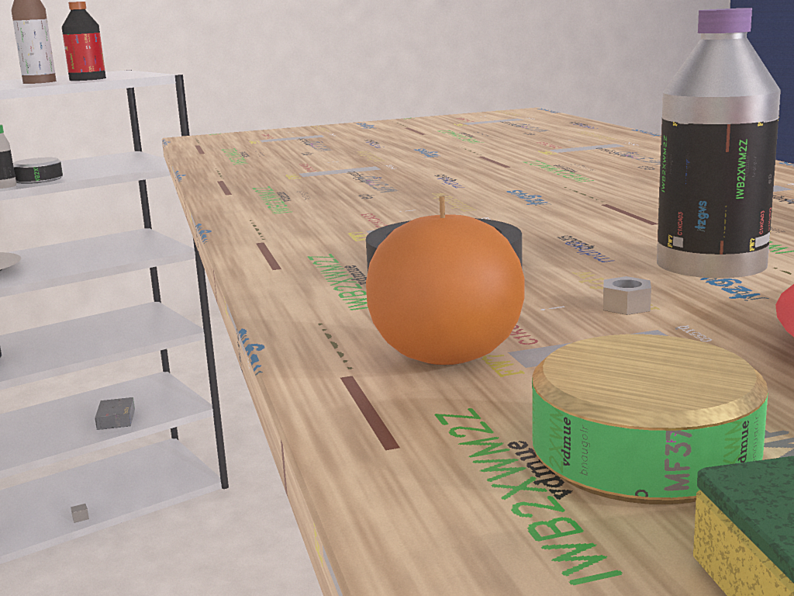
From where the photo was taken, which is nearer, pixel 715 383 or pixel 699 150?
pixel 715 383

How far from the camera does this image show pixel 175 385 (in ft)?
6.87

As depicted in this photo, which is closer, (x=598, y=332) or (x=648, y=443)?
(x=648, y=443)

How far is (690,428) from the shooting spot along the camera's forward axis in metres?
0.32

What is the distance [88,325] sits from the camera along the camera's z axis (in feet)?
6.52

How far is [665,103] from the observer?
578mm

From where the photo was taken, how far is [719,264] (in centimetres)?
57.6

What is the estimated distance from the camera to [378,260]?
1.467 ft

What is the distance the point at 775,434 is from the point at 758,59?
27.5 cm

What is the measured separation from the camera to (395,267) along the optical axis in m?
0.43

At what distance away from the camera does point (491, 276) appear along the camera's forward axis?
1.409ft

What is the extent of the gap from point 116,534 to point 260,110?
169.1cm

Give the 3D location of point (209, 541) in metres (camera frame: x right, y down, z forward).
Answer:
(-0.359, 0.466, 1.819)

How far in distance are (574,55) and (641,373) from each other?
147.47 inches

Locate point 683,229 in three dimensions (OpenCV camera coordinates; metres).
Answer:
(0.175, -0.042, 0.580)

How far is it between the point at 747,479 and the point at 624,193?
0.58 m

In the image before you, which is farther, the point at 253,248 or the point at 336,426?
the point at 253,248
